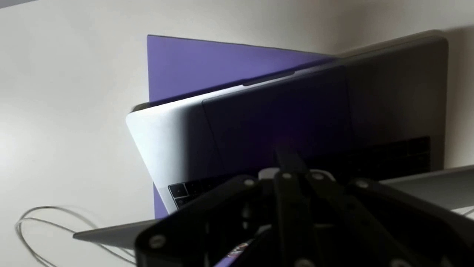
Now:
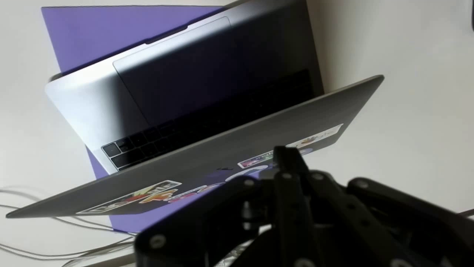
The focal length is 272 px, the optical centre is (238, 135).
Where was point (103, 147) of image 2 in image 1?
[170, 186]
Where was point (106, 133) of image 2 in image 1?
[177, 173]
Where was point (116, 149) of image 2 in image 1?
[183, 190]
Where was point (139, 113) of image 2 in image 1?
[217, 157]
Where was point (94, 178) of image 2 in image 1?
[153, 216]
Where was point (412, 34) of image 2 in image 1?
out of view
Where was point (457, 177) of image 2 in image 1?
out of view
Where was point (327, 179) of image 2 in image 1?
on the gripper
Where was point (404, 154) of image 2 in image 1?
out of view
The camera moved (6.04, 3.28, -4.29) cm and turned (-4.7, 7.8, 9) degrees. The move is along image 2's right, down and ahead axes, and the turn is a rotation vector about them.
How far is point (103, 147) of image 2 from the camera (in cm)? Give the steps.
Same point in image 1: (170, 186)
Lens distortion: small
Corrected for the turn = (170, 186) rotated by (4.7, -7.8, -9) degrees = (138, 178)
Disparity in x = 138 - 103 = 35 px
Pixels from centre = 138 - 238 = -100 px
Depth = (focal length × move right - pixels from centre × move ahead) / disparity = (272 × 6.04 - (-100) × (-4.29)) / 35 = (1642.88 - 429) / 35 = 1213.88 / 35 = 34.7 cm
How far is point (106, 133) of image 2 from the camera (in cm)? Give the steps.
Same point in image 1: (177, 173)
Lens distortion: small
Corrected for the turn = (177, 173) rotated by (4.7, -7.8, -9) degrees = (143, 164)
Disparity in x = 143 - 106 = 37 px
Pixels from centre = 143 - 238 = -95 px
Depth = (focal length × move right - pixels from centre × move ahead) / disparity = (272 × 6.04 - (-95) × (-4.29)) / 37 = (1642.88 - 407.55) / 37 = 1235.33 / 37 = 33.4 cm
